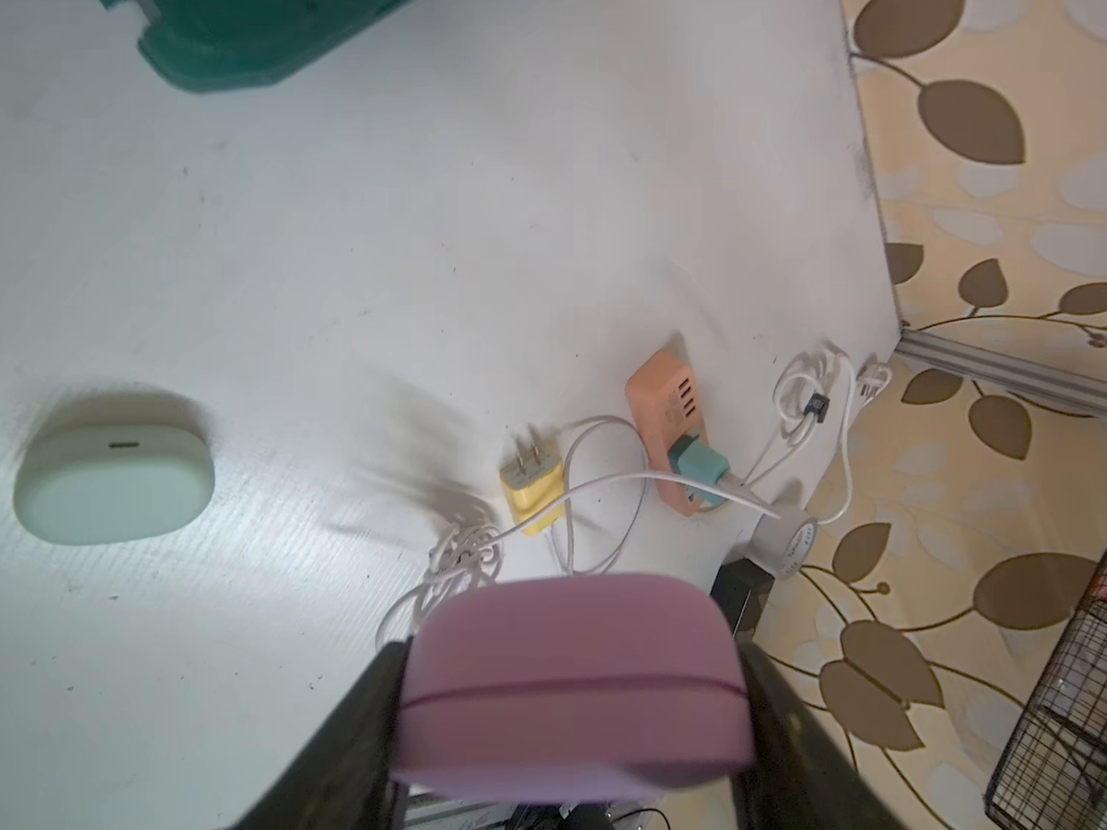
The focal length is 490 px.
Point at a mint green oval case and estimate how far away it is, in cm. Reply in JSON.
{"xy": [111, 474], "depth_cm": 18.4}
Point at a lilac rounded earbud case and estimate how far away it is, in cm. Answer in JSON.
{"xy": [573, 681], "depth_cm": 7.3}
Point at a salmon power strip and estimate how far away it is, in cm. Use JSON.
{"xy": [662, 402], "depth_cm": 37.8}
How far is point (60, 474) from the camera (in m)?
0.18
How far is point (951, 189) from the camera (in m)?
0.53
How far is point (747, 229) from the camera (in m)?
0.43
